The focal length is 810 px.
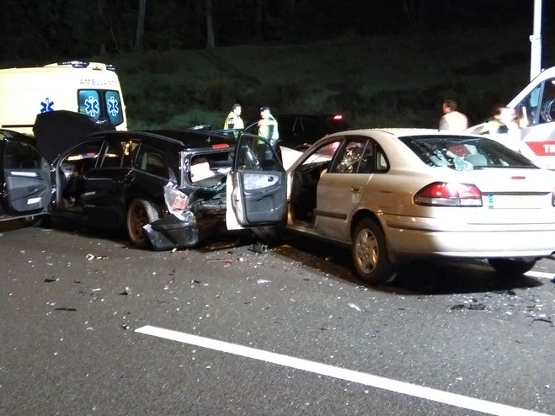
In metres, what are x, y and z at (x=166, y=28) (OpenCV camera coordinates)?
(-7.28, -11.80, 52.21)

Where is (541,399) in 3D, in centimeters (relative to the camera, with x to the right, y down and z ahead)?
(154, 112, 490)

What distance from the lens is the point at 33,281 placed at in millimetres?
7900

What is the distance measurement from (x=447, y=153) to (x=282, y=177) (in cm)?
203

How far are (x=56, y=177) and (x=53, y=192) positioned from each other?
0.21 m

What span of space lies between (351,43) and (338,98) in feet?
41.0

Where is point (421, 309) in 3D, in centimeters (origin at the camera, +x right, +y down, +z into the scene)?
(119, 84, 687)

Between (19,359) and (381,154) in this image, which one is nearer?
(19,359)

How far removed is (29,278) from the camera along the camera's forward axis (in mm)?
8056

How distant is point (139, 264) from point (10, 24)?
5095 cm

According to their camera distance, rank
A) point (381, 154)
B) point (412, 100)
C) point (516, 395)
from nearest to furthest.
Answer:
point (516, 395)
point (381, 154)
point (412, 100)

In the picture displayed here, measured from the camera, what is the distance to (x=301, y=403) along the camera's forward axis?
4.75 metres

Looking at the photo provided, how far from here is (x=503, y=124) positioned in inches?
440

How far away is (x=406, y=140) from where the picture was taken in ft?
25.4

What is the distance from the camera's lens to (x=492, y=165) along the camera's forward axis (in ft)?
24.8

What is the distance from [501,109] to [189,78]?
31135 mm

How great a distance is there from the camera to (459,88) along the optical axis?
31215 mm

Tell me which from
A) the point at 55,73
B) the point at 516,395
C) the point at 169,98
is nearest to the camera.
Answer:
the point at 516,395

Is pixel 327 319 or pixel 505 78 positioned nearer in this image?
pixel 327 319

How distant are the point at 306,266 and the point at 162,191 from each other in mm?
1909

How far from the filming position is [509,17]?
160 feet

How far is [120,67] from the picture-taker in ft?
145

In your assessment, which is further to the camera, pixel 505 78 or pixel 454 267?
pixel 505 78
